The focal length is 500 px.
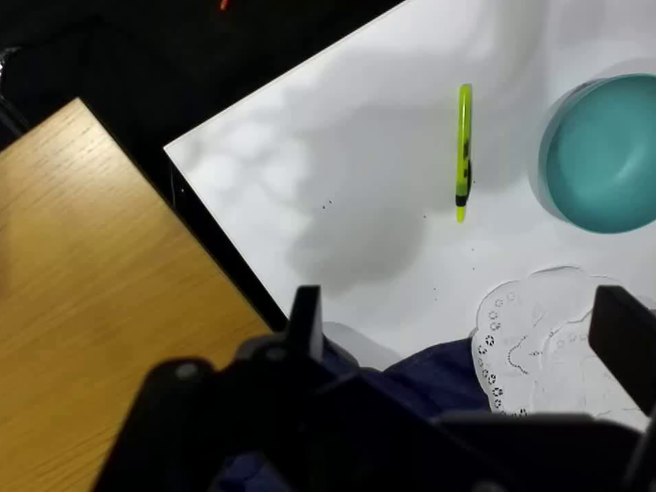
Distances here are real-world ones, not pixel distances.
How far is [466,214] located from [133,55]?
0.97 metres

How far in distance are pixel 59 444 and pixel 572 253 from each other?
0.72 metres

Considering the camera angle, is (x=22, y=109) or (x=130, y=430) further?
(x=22, y=109)

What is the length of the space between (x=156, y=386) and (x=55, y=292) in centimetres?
58.8

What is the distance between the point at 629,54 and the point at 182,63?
99.5 centimetres

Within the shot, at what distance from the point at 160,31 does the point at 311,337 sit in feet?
4.11

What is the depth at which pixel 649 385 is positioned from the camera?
0.12 meters

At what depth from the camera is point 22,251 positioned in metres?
0.60

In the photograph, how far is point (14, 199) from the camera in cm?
57.6

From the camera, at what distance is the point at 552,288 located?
625 mm

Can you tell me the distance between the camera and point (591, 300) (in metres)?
0.63

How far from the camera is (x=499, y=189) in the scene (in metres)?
0.58

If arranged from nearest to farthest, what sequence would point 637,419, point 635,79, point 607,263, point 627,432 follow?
point 627,432 < point 635,79 < point 607,263 < point 637,419

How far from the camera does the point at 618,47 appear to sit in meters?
0.53

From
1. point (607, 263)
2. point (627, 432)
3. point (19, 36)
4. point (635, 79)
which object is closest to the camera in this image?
point (627, 432)

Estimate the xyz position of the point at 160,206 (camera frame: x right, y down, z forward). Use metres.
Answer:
(-0.188, -0.044, 0.580)

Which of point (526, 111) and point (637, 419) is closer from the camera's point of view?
point (526, 111)

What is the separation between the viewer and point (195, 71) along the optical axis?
4.040 feet

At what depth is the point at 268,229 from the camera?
0.60 m

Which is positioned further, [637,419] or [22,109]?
[22,109]

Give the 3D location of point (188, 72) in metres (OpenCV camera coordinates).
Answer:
(-0.332, -0.418, 1.231)

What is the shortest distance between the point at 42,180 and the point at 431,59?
441mm

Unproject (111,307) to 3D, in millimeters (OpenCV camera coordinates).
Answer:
(-260, 74, 625)
